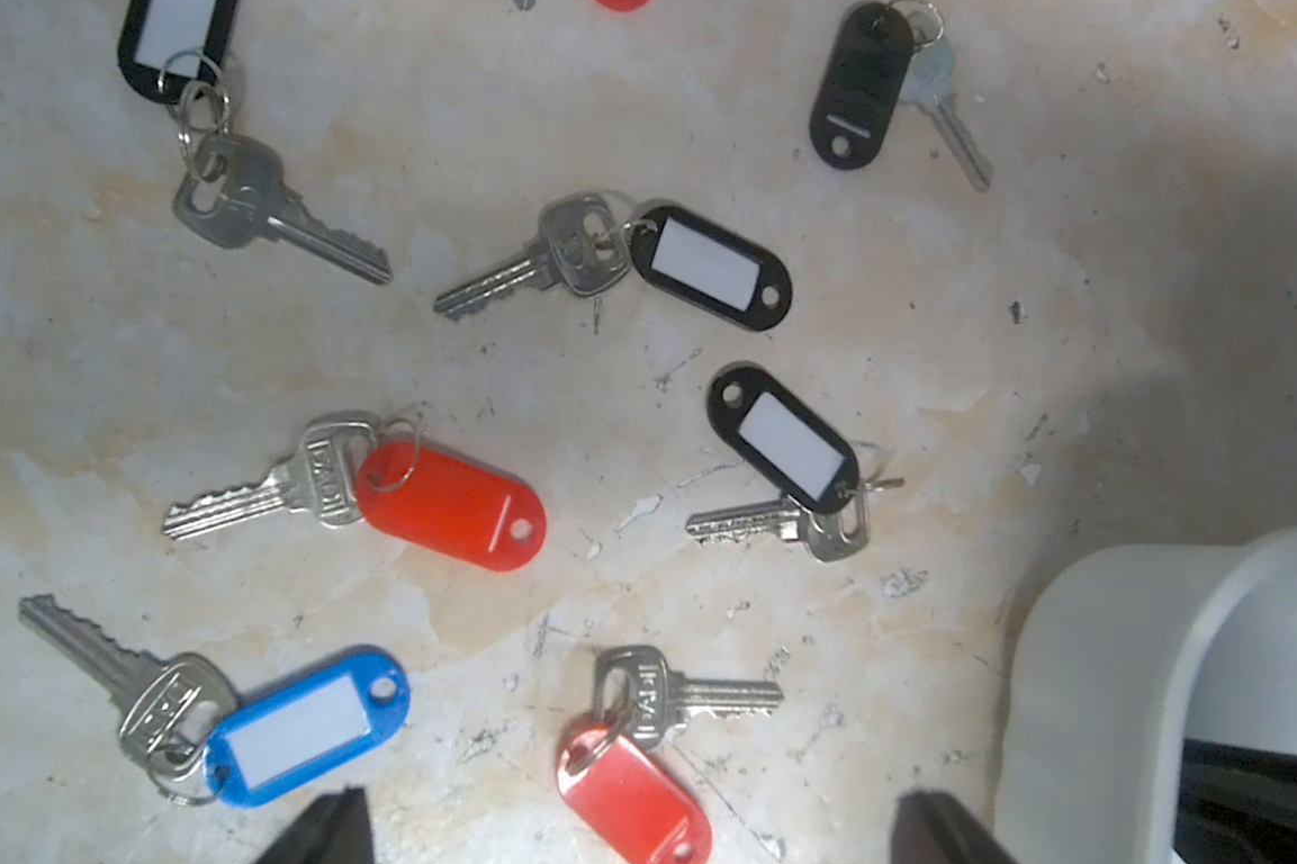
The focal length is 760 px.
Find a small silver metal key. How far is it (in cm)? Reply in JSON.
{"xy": [573, 255], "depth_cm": 20.3}
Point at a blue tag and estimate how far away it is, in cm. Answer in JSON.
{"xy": [333, 716], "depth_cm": 18.3}
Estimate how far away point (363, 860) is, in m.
0.094
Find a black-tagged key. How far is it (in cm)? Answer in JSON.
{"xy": [693, 255], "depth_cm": 20.8}
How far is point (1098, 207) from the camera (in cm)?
24.0
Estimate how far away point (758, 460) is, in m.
0.210
